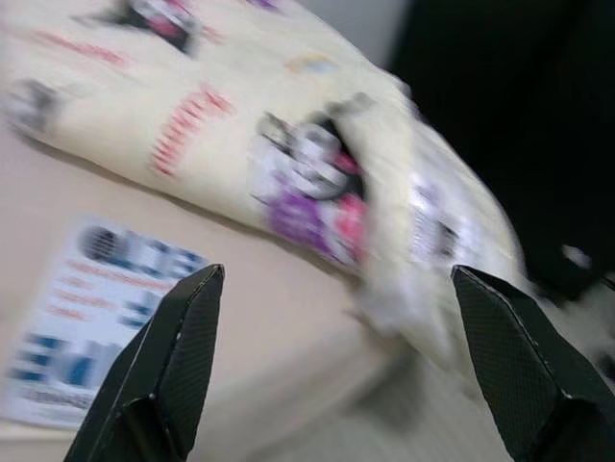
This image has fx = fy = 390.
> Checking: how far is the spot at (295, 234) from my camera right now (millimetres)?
Around 508 mm.
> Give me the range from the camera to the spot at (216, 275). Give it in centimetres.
10.8 cm from the camera.
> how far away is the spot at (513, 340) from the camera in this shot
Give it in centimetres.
Close to 8.3 cm.
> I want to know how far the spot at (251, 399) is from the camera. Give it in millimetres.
Depth: 441 mm.
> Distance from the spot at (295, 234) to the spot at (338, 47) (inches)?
Best guess: 19.9 in.
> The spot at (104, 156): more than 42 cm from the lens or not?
Yes.
